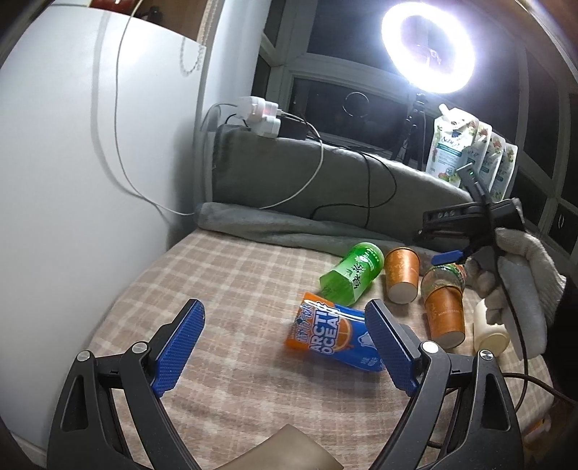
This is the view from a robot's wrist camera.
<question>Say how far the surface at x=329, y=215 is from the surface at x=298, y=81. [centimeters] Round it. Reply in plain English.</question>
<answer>The straight-line distance between the surface at x=329, y=215 and the surface at x=298, y=81 is 94 centimetres.</answer>
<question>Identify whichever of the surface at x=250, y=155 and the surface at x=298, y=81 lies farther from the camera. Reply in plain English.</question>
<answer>When the surface at x=250, y=155 and the surface at x=298, y=81 are compared by camera distance, the farther is the surface at x=298, y=81.</answer>
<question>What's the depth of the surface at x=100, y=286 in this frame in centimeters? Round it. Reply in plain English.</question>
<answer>From the lens, the surface at x=100, y=286 is about 24 centimetres away.</answer>
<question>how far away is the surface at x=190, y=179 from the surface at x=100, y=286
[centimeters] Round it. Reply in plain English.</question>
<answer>The actual distance between the surface at x=100, y=286 and the surface at x=190, y=179 is close to 31 centimetres.</answer>
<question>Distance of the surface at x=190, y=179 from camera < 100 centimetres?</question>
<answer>Yep</answer>
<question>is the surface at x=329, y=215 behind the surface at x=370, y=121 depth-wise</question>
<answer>Nope</answer>
